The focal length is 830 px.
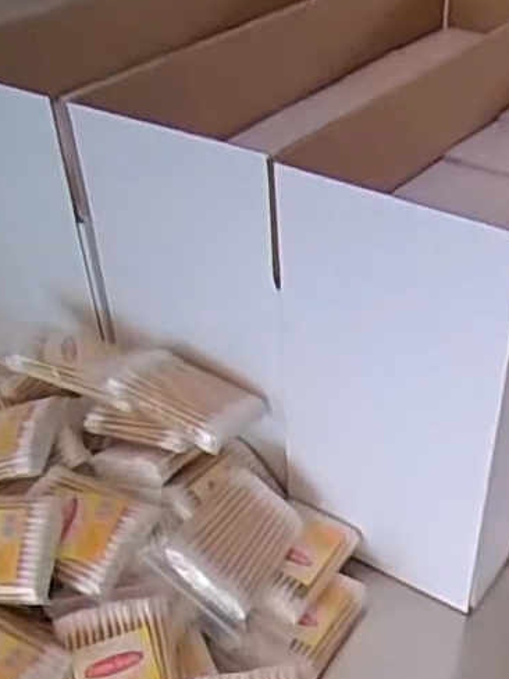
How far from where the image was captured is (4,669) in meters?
0.39

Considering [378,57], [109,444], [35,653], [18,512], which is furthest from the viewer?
[378,57]

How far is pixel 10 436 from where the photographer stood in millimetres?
479

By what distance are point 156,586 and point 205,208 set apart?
19.4 cm

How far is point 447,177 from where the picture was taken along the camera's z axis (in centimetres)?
49.9

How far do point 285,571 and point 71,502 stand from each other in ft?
0.40

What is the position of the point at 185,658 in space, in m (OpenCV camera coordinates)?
(-0.037, 0.170, 0.435)

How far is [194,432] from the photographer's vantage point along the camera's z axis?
1.473ft

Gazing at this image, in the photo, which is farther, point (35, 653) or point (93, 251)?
point (93, 251)

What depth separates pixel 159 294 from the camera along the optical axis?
19.52 inches

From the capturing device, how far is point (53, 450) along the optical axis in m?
0.49

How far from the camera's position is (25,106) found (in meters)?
0.47

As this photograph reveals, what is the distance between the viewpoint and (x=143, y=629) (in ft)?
1.34

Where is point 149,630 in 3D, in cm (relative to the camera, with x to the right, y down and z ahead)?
(-5.3, 14.5, 40.8)

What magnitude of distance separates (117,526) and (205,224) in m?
0.16

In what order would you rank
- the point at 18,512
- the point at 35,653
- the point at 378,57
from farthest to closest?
the point at 378,57
the point at 18,512
the point at 35,653

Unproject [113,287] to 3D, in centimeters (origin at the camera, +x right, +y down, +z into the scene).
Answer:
(-8.2, -2.9, 51.2)

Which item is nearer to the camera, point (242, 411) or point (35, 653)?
point (35, 653)

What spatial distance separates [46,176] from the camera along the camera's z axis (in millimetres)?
499

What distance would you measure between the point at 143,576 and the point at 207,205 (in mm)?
192

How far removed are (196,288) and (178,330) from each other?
36mm
